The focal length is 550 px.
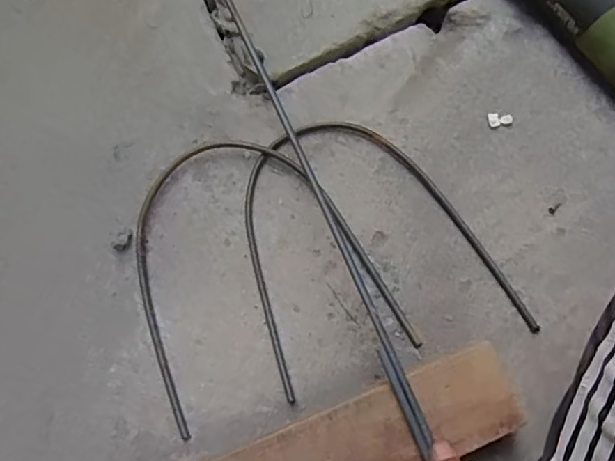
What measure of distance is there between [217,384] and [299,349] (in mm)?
78

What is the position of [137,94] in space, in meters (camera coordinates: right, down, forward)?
(-0.169, -0.136, 0.560)

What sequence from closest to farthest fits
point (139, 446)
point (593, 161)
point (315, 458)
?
1. point (315, 458)
2. point (139, 446)
3. point (593, 161)

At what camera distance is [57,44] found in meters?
0.574

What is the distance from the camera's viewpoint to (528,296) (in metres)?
0.499

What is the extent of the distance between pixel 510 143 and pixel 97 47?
43.0 centimetres

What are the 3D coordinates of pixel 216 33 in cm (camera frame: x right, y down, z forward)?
(-9.3, -20.4, 57.5)

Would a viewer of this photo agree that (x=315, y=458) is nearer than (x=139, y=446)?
Yes

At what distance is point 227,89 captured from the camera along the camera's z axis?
0.558 metres

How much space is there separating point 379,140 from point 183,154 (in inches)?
7.49

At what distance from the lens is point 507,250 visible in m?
0.511

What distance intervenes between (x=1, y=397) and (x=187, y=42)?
374mm

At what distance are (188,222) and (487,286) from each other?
0.288m

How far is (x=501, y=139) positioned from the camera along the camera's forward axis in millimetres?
543

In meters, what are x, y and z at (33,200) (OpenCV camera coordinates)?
(-0.259, -0.029, 0.538)

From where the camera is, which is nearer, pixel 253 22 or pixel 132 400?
pixel 132 400

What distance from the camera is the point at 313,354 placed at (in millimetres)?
495

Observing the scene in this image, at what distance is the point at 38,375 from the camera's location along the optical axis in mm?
499

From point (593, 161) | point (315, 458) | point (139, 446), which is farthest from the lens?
point (593, 161)

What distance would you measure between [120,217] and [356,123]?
24.3 cm

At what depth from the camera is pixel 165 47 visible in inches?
22.43

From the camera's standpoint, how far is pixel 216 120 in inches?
21.58

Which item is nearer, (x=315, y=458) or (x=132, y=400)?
(x=315, y=458)
